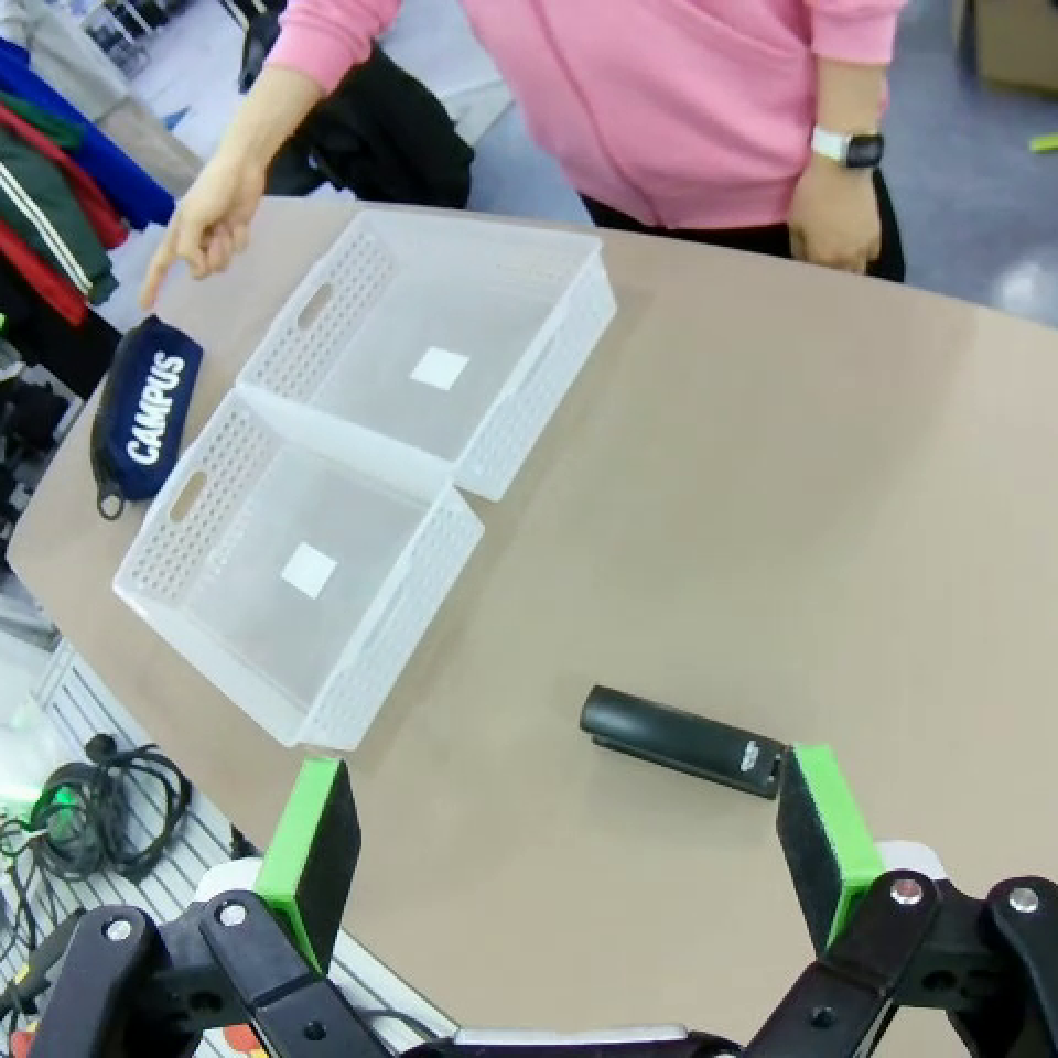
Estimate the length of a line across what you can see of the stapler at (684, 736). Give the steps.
Physical size ~ 3.1 cm
Edge pixels: (674, 768), (691, 715)
Size in pixels = sqrt((691 - 674)**2 + (768 - 715)**2) = 56 px
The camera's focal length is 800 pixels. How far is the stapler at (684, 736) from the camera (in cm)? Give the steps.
Distance = focal length * physical size / size in pixels = 800 * 3.1 / 56 = 44.3 cm
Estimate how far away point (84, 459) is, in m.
0.89
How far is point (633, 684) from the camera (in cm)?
49.7
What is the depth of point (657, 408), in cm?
57.7
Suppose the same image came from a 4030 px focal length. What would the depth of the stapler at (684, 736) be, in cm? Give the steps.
Distance = focal length * physical size / size in pixels = 4030 * 3.1 / 56 = 223.1 cm
